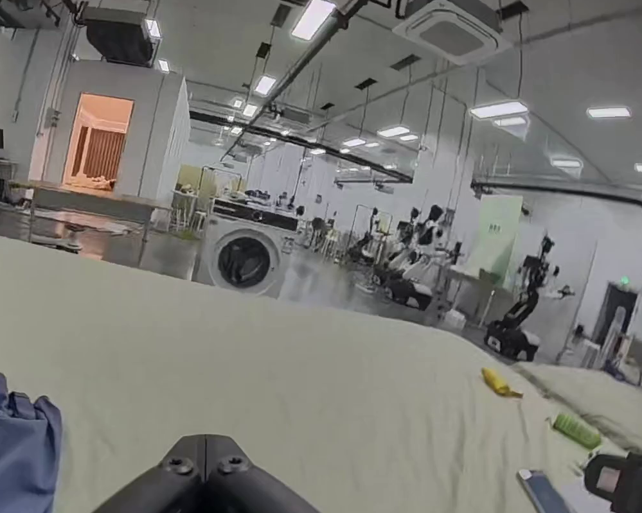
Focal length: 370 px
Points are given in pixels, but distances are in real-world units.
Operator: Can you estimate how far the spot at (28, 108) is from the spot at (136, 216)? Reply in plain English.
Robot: My estimate is 539 cm.
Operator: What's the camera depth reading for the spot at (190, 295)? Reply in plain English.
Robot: Close to 98 cm.
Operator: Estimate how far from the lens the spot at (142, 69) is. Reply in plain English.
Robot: Around 599 cm.
